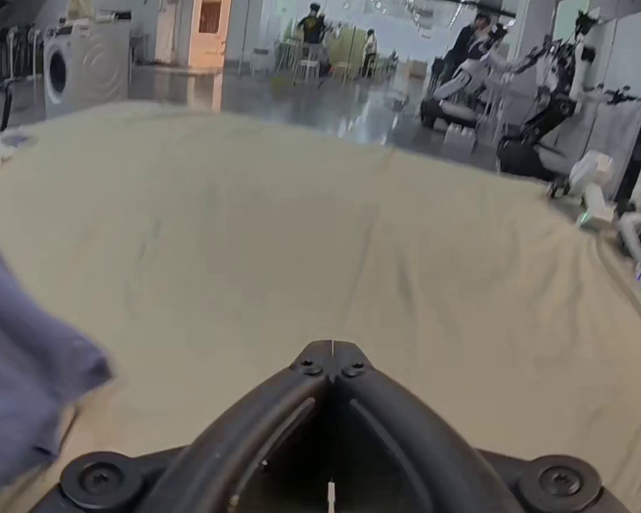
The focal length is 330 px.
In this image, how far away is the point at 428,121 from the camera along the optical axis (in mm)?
3574

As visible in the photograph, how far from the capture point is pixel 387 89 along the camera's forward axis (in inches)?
225.07

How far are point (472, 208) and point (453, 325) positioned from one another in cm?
37.3

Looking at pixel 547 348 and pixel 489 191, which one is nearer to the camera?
pixel 547 348

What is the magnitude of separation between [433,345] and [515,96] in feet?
14.43

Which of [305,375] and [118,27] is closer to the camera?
[305,375]

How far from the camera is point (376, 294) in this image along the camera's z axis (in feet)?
1.30

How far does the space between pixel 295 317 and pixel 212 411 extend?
13.5 centimetres

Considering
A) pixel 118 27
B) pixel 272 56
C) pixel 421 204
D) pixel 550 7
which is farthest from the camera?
pixel 272 56

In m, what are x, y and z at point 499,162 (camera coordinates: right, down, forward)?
(1.464, -0.727, 2.370)

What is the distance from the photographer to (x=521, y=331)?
0.36 metres

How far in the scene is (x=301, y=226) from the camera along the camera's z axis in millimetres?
501

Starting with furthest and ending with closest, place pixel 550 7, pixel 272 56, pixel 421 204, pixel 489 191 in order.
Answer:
pixel 272 56, pixel 550 7, pixel 489 191, pixel 421 204

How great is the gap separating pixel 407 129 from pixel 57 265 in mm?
3739

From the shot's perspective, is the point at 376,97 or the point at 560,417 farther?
the point at 376,97

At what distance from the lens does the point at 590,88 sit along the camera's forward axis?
171.8 cm

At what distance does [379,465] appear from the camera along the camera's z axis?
0.07 meters

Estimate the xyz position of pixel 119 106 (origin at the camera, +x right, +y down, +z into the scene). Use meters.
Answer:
(-0.755, -0.519, 1.001)

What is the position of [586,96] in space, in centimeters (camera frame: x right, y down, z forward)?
(194.7, -107.9, 170.2)

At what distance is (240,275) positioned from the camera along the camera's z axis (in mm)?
389

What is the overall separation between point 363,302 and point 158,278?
0.782 feet

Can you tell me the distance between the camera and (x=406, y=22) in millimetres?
5473

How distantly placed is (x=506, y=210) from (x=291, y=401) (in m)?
0.74
